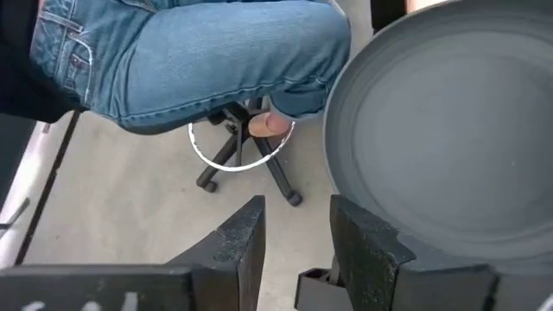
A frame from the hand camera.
### Depth order question: does the spot at <268, 257> come after the spot at <344, 157> going away from the camera?
Yes

### Depth order question: does the spot at <363, 150> come after the spot at <167, 112> going away from the camera?
No

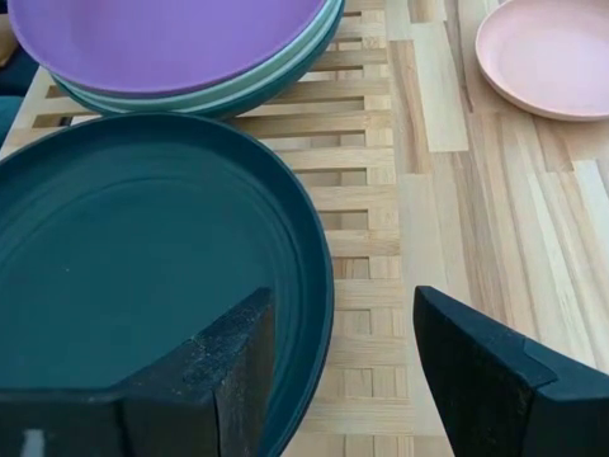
### Depth order question: does the spot at <491, 152> come after the spot at <29, 298> going away from the camera?
Yes

### Depth order question: does the spot at <71, 296> come after the spot at <426, 33> going away from the camera?
No

